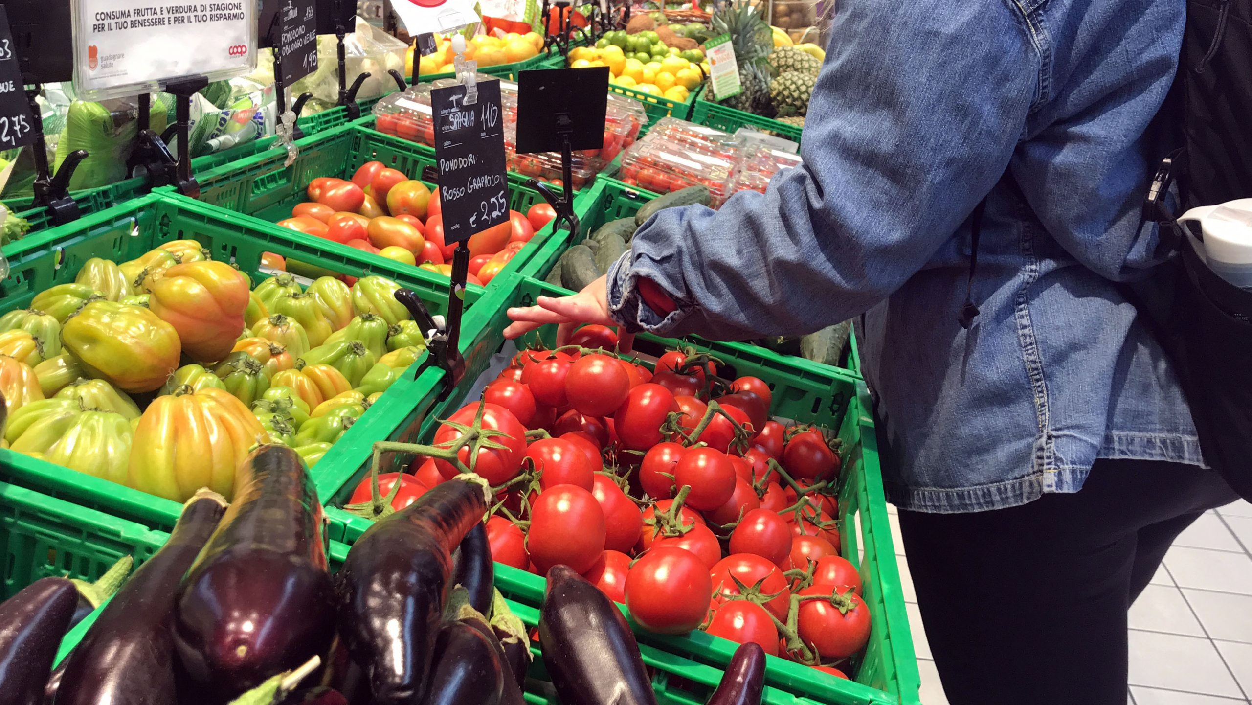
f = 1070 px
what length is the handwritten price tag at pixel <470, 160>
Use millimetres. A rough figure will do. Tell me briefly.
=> Looks like 129 millimeters.
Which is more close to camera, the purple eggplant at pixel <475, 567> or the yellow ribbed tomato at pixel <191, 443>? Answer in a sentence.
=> Pretty sure it's the purple eggplant.
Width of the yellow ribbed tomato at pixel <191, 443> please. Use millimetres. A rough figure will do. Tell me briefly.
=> Maybe 106 millimeters.
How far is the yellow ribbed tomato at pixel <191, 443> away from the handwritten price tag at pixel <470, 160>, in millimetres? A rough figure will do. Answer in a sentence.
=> That's roughly 328 millimeters.
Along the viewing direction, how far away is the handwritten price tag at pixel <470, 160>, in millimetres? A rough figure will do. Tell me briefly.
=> 928 millimeters or so.
